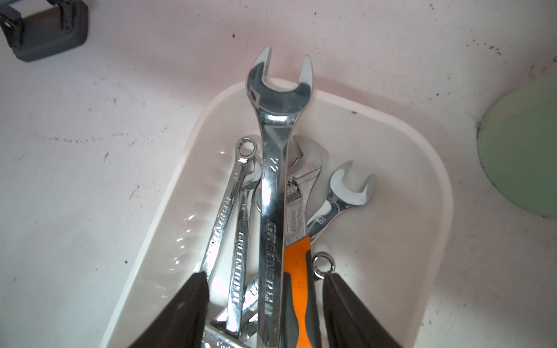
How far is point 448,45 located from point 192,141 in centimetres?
24.9

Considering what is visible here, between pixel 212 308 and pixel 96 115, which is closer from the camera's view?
pixel 212 308

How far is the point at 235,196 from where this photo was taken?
0.192m

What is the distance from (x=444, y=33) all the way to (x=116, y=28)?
36.9 cm

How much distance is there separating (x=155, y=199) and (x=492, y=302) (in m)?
0.308

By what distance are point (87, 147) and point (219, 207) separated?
6.93 inches

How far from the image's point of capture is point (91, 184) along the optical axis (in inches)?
8.62

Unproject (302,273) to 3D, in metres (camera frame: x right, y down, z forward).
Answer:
(0.026, 0.074, 0.157)

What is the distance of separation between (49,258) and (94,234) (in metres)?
0.059

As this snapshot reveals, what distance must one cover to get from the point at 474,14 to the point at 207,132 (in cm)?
27.1

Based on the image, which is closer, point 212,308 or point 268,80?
point 268,80

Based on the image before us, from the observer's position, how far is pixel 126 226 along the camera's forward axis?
0.206 metres

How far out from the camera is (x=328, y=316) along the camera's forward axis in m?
0.089

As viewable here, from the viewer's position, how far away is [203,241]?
191 mm

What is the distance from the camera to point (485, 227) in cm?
16.0

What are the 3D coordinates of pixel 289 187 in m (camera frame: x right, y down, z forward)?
(0.018, 0.012, 0.178)

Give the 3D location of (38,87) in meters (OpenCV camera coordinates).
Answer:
(-0.298, -0.105, 0.251)

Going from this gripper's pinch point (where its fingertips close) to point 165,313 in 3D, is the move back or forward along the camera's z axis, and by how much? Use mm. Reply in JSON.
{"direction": "back", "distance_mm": 27}

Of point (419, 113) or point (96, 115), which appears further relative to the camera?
point (96, 115)

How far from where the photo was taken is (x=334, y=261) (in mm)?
171

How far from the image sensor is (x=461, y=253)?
16.0 cm

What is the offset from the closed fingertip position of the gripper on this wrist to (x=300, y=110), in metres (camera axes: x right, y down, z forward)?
(0.020, -0.091, 0.037)

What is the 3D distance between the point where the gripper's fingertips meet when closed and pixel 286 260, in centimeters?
6.6

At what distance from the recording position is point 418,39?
0.190 metres

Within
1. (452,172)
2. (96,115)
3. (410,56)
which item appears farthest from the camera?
(96,115)

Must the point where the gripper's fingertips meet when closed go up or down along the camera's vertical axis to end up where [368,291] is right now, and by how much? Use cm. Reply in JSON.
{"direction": "down", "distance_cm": 4.1}

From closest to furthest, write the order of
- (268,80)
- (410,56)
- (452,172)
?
1. (268,80)
2. (452,172)
3. (410,56)
